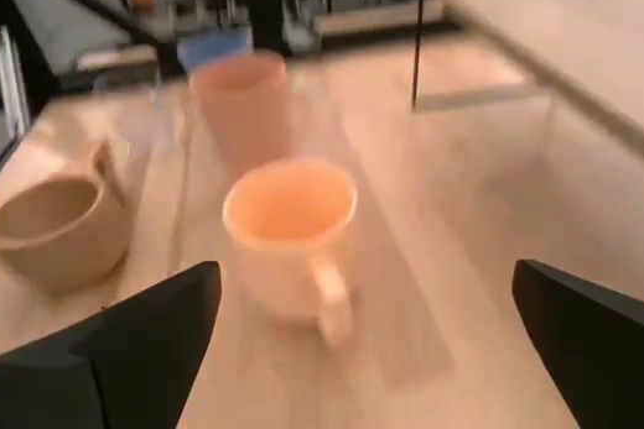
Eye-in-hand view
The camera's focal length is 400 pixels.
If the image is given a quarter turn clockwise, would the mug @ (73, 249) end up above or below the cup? Above.
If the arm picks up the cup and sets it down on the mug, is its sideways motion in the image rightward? No.
